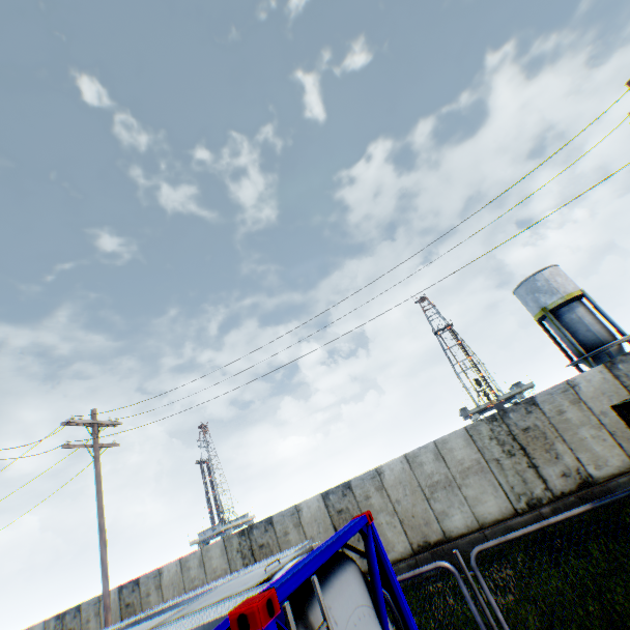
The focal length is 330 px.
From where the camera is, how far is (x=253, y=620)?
198 cm

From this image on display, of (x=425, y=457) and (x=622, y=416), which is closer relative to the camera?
(x=622, y=416)

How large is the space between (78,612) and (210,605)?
20.1 m

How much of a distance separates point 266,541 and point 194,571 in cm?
376

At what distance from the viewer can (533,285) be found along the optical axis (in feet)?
95.5

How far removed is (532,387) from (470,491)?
66317 mm

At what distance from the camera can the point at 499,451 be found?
454 inches

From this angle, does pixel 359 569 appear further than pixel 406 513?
No

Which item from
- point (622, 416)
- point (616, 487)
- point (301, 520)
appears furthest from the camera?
point (301, 520)

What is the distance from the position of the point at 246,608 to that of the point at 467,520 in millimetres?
11920

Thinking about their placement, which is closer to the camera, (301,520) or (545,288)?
(301,520)

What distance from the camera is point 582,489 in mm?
10446

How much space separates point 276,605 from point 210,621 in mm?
569

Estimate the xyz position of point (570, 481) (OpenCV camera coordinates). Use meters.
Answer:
(8.02, 5.25, 10.61)

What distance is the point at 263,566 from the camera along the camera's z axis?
156 inches

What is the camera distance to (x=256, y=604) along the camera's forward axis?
2.00m

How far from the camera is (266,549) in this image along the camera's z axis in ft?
43.7

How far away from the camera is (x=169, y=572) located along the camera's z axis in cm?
1451

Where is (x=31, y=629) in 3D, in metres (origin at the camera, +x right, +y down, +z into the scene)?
(-14.07, 15.61, 16.19)

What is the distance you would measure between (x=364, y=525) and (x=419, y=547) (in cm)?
943

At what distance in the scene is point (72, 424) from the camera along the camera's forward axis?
12472 millimetres

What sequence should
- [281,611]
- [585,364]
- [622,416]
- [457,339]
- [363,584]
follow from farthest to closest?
[457,339] > [585,364] > [622,416] > [363,584] > [281,611]

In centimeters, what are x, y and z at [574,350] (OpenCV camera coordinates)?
(2119, 295, 2756)
